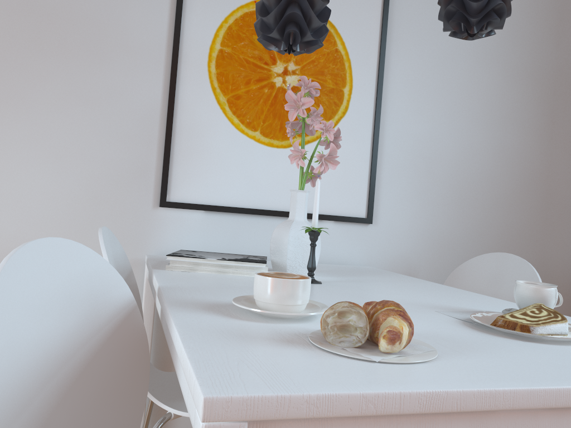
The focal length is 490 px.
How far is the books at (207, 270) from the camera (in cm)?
136.8
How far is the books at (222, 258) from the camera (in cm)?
136.1
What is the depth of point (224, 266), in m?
1.360
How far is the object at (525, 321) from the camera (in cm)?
83.1
